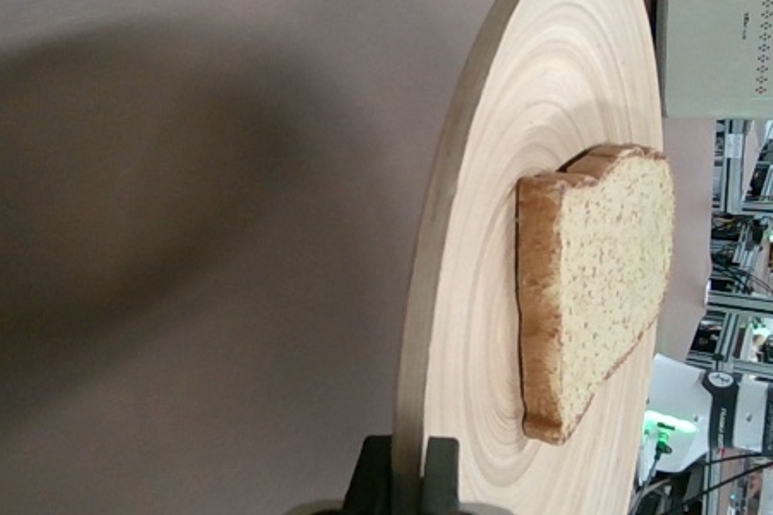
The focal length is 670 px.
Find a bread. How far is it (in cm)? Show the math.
Position in the image: (595, 224)
Edges: (596, 148), (596, 388)
Size in the image = 388 - 148 = 240 px
Real size: about 10.3 cm
Distance = focal length * real size / size in the image = 670 * 10.3 / 240 = 28.8 cm
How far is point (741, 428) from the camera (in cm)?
102.1
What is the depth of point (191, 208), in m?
0.268
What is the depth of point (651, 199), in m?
0.320
